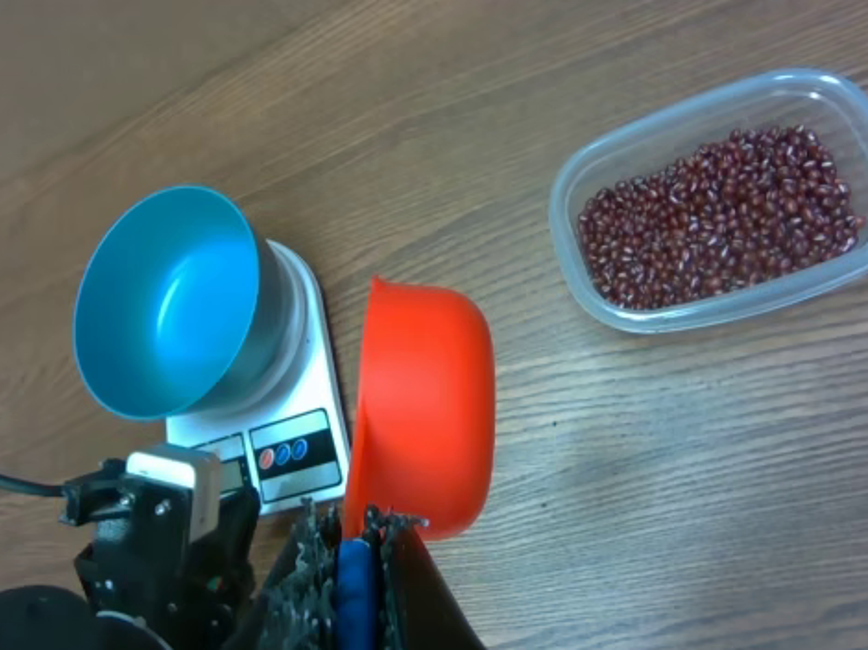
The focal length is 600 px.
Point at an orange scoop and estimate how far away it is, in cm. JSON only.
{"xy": [421, 458], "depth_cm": 11.6}
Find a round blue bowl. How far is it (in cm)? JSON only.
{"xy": [180, 305], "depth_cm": 48.7}
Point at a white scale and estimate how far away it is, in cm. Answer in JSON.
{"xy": [274, 434], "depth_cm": 44.5}
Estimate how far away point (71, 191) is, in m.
0.658
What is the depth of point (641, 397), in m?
0.366
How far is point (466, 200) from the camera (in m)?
0.450
